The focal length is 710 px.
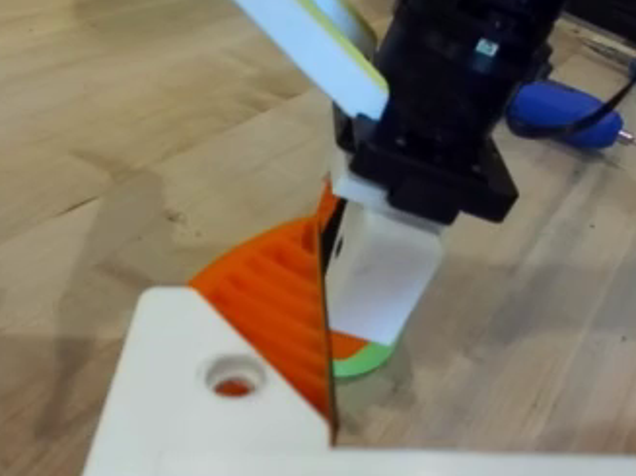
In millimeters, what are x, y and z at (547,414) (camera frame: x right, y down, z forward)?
(120, 92, 374)

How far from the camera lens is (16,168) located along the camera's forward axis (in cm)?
42.6

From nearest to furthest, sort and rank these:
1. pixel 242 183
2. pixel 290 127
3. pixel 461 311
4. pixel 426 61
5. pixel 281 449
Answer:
pixel 281 449 → pixel 426 61 → pixel 461 311 → pixel 242 183 → pixel 290 127

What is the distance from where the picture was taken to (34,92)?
493 mm

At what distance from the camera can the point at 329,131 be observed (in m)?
0.545

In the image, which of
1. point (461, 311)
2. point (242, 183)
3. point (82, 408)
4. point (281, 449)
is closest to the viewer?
point (281, 449)

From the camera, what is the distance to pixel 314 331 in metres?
0.122

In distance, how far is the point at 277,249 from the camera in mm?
144

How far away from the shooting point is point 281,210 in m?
0.452

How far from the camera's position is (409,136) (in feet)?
0.880

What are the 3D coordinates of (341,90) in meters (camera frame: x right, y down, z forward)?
(0.009, -0.056, 0.266)

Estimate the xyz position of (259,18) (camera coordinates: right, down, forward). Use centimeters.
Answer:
(-2.1, -7.8, 24.9)

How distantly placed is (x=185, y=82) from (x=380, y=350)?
29.6 centimetres

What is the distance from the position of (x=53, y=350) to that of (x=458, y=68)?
0.222 metres

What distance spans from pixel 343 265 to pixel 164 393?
185 millimetres

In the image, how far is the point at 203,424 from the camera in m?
0.099

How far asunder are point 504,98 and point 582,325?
22.0cm

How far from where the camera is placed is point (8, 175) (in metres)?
0.420

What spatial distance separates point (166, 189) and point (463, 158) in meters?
0.229

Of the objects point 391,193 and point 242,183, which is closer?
point 391,193

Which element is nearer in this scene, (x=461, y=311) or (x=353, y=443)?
(x=353, y=443)

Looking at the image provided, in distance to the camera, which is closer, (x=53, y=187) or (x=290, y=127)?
(x=53, y=187)
